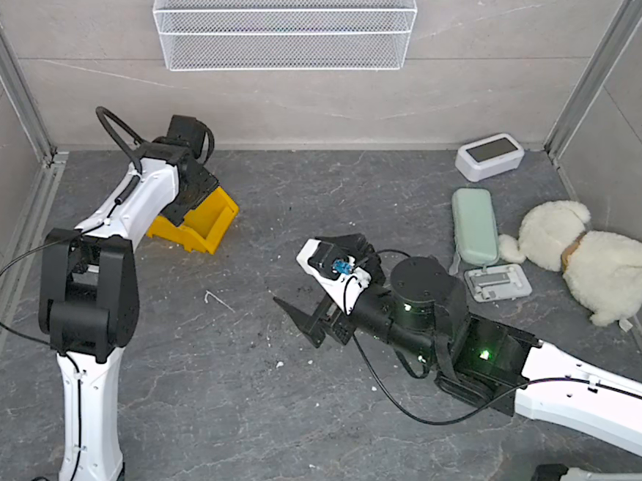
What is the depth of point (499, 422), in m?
0.849
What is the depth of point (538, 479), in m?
0.684
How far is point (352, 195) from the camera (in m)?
1.149
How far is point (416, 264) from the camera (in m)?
0.547
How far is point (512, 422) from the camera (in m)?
0.849
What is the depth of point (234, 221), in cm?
108.9
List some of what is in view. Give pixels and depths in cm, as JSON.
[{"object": "mint green case", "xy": [476, 222], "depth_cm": 106.2}, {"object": "white box with grey screen", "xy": [486, 157], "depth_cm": 116.0}, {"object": "white plush toy dog", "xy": [610, 274], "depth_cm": 91.9}]
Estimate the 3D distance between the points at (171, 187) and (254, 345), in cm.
35.6
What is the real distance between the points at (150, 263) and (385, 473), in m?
0.556
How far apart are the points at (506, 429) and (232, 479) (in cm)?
43.5
